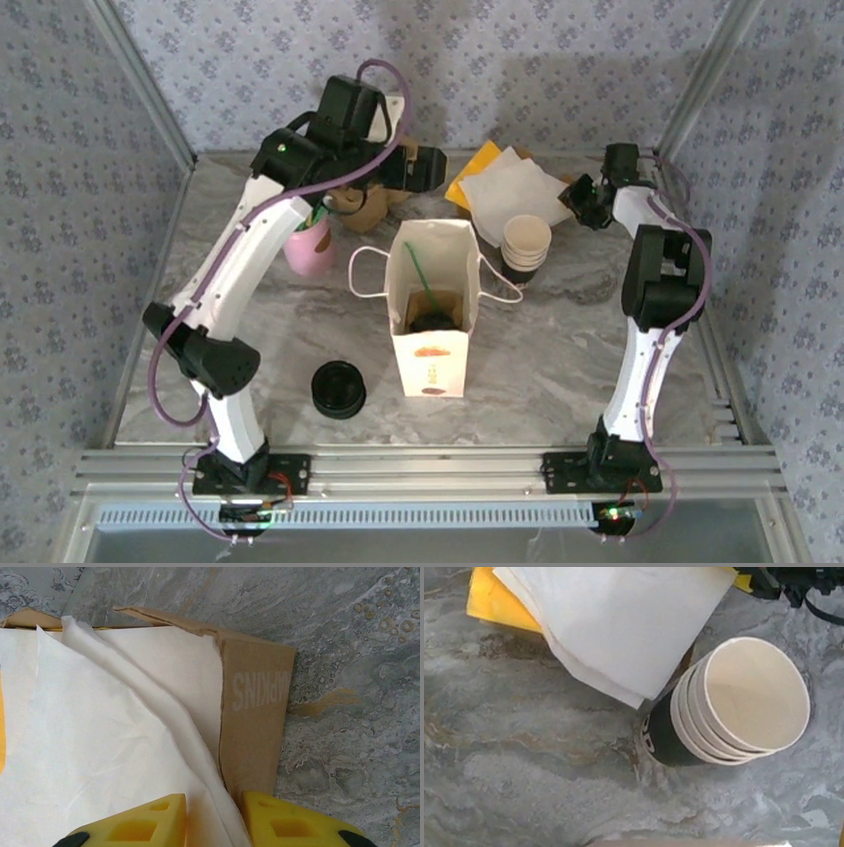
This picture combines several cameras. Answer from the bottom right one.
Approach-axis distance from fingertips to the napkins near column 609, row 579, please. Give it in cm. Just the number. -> 40.0
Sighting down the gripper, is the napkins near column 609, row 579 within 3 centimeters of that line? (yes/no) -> no
